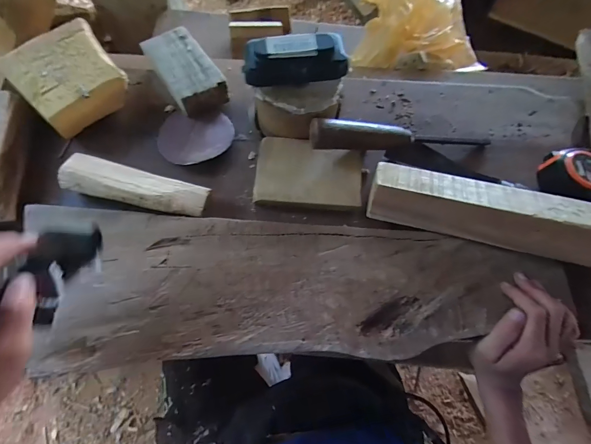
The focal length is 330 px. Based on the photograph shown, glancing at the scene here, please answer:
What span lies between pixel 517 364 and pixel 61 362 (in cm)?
42.0

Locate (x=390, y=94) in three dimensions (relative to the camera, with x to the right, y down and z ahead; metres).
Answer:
(0.128, -0.173, 0.445)

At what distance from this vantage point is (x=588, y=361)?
0.930 m

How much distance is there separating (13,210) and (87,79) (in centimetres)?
16.9

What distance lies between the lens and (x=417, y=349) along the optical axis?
312 mm

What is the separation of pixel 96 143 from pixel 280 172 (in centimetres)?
23.5

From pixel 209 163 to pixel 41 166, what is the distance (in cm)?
20.3

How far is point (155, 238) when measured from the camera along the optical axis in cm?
34.0

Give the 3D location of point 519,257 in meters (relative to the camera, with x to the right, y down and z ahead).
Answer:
(0.231, 0.037, 0.339)

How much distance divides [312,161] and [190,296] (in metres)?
0.201

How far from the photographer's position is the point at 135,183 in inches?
13.94

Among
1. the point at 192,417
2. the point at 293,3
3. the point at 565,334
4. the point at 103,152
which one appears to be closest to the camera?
the point at 565,334

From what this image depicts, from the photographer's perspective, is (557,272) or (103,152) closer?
(557,272)

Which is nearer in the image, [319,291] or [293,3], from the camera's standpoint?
[319,291]

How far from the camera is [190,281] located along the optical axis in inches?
12.77

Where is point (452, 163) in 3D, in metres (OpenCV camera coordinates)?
(0.194, -0.072, 0.405)

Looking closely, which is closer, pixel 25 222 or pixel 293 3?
pixel 25 222

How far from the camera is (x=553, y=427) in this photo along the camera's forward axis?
946 mm

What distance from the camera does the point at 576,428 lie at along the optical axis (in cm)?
95.2

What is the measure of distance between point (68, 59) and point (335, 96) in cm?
32.7

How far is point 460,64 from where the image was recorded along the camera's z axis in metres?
0.585

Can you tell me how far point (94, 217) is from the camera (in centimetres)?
34.2

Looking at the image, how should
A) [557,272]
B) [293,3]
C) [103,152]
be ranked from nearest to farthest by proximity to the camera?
[557,272] → [103,152] → [293,3]
